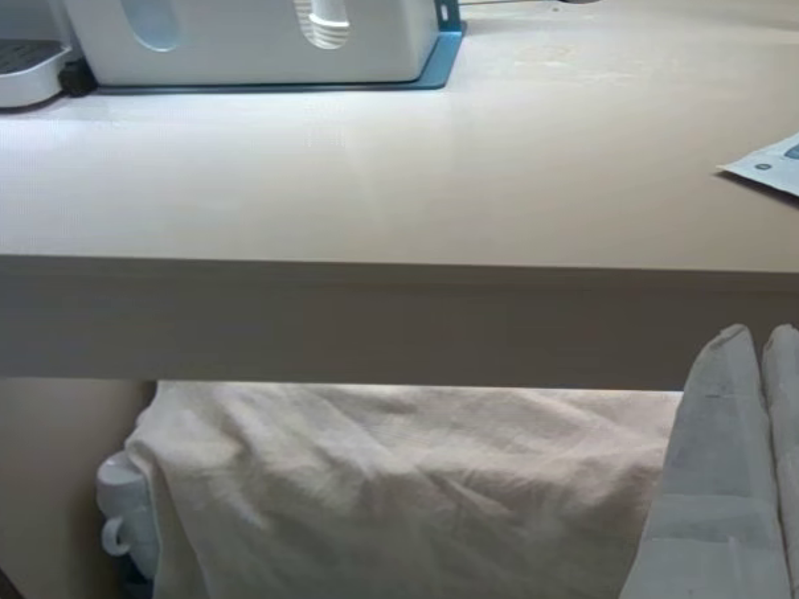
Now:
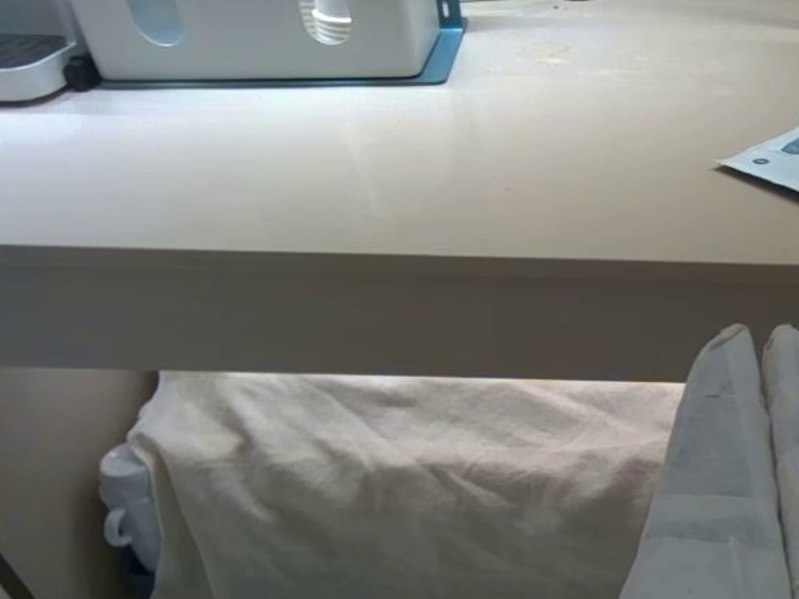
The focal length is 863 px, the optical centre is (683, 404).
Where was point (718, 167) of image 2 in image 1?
[720, 172]
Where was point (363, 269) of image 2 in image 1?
[360, 278]
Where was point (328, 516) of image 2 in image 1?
[327, 524]
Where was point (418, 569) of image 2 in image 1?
[418, 577]
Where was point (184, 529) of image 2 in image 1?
[182, 537]
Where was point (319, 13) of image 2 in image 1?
[316, 18]
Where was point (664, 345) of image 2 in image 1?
[665, 353]
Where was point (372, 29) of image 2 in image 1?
[370, 33]
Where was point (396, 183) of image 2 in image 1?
[394, 190]
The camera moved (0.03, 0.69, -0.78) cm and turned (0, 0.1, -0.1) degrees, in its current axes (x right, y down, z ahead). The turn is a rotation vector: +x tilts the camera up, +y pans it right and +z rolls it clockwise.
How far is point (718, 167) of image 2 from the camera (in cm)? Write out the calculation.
Same point in image 1: (720, 172)
Lens distortion: small
Without the rotation = (720, 172) rotated by (0, -0.1, 0.1) degrees = (719, 172)
Parallax in y = 172 - 167 = 5 px, too small to triangulate
Depth ≈ 65.4 cm
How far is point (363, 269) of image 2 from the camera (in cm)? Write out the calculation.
Same point in image 1: (360, 278)
Lens distortion: small
Without the rotation = (360, 278) rotated by (0, -0.1, 0.1) degrees = (359, 277)
Parallax in y = 277 - 269 = 8 px, too small to triangulate
Depth ≈ 55.2 cm
